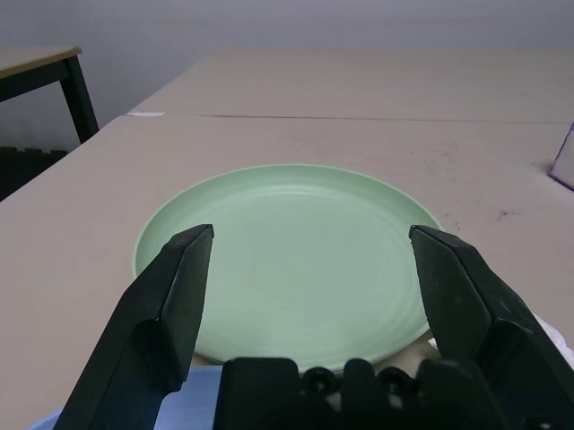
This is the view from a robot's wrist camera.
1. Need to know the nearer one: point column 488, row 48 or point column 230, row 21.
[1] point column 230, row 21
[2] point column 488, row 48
2
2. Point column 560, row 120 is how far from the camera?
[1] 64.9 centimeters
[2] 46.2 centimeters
2
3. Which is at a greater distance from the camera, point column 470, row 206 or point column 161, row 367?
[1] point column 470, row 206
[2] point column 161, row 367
1
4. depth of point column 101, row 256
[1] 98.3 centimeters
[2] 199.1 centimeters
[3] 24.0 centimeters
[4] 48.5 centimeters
3
